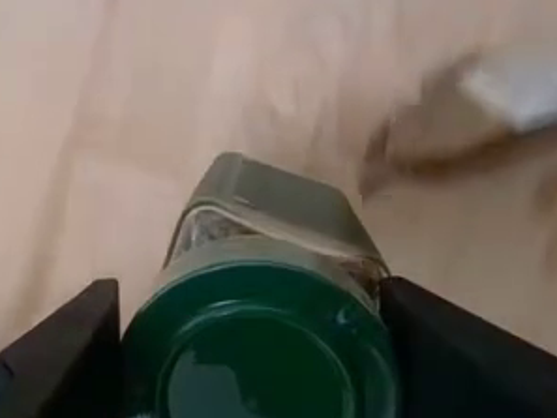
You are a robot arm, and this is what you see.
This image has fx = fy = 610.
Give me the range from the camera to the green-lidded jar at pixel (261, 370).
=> Depth: 0.086 m.
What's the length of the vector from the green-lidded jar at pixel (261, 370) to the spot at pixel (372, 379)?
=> I'd say 0.015 m.
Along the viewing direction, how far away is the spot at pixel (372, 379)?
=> I'd say 0.087 m.
